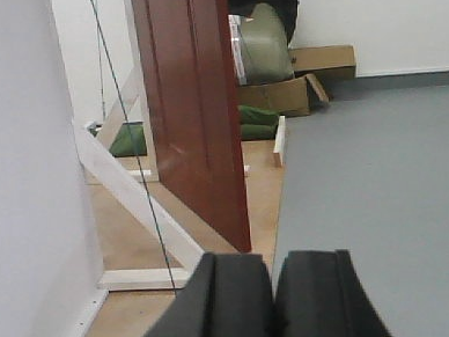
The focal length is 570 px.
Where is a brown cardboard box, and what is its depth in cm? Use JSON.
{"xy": [330, 61], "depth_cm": 374.9}
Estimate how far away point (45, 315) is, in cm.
146.0
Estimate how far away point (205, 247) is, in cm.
203.4
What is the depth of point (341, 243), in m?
1.999
